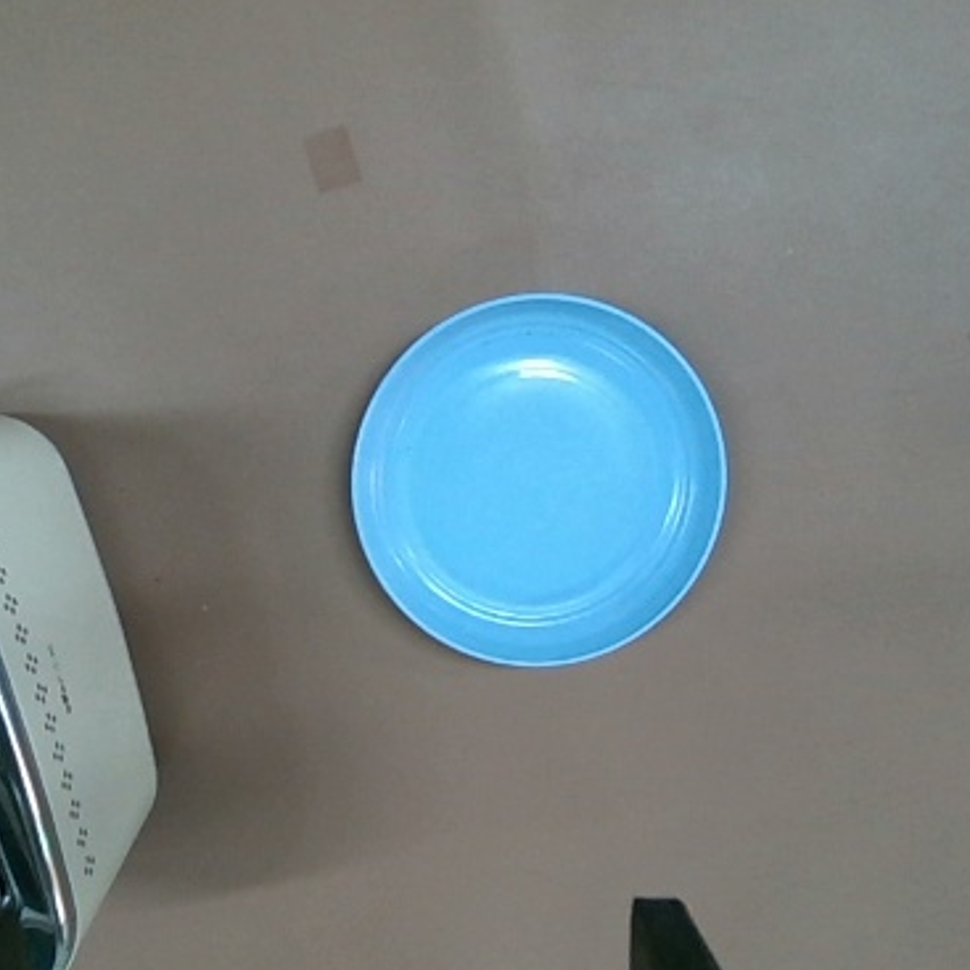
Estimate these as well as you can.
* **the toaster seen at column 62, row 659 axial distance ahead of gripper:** 0.293 meters.
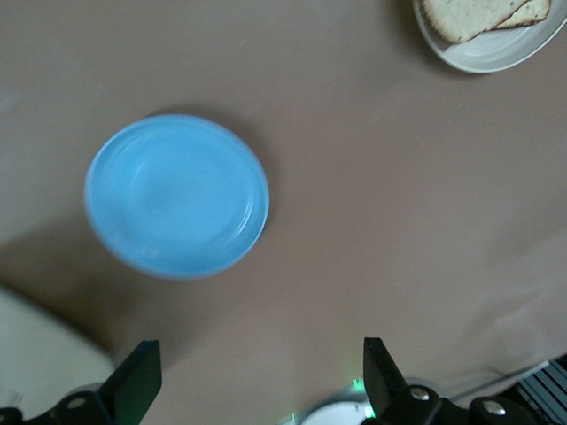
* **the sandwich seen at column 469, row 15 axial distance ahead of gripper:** 0.224 meters.
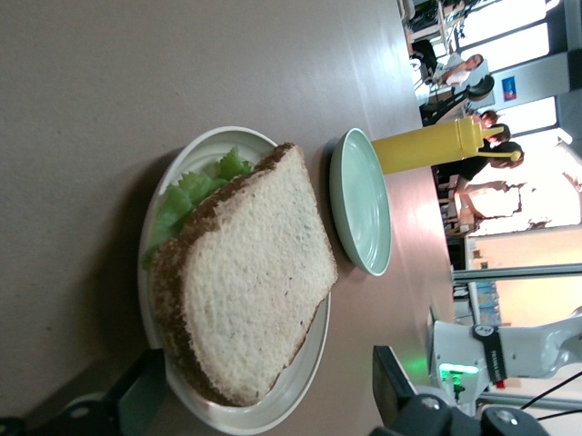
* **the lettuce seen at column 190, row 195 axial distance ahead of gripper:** 0.026 meters.
